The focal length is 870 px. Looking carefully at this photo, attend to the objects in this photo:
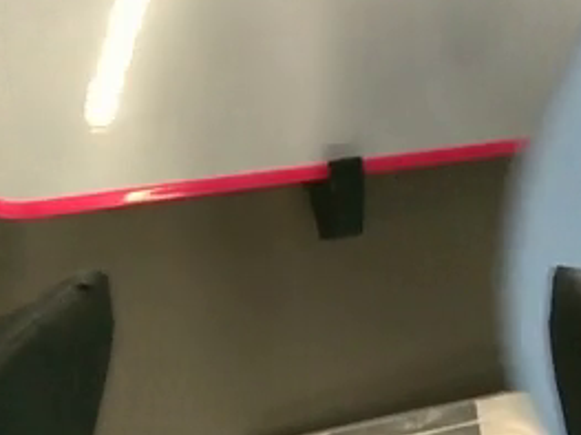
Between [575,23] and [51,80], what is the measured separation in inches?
7.78

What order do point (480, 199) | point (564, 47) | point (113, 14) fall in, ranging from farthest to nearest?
point (480, 199)
point (564, 47)
point (113, 14)

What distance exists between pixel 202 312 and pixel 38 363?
0.21m

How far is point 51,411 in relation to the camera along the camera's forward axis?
0.394 ft

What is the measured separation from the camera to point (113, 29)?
10.44 inches

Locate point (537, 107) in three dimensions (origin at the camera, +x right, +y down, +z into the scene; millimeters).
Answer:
(98, -44, 338)

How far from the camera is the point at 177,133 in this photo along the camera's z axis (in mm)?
288

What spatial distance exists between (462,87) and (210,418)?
6.02 inches

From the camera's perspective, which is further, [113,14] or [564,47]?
[564,47]

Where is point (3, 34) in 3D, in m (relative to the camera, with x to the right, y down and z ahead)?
(-0.085, -0.054, 0.255)

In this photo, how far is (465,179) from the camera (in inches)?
14.37

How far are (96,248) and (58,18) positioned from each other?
9.0 centimetres

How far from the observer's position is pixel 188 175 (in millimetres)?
295

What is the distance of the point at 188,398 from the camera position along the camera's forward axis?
314mm

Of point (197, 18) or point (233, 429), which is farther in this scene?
point (233, 429)

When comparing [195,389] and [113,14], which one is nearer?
[113,14]

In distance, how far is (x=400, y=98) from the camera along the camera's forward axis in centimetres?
31.3

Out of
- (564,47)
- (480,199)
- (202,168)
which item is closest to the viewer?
(202,168)

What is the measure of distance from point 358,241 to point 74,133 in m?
0.12

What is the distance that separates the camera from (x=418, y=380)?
341 mm

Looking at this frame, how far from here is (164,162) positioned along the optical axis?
0.952 feet

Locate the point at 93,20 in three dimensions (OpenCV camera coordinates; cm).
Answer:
(-6.0, -6.0, 26.2)

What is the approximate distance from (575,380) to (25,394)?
7.9 cm
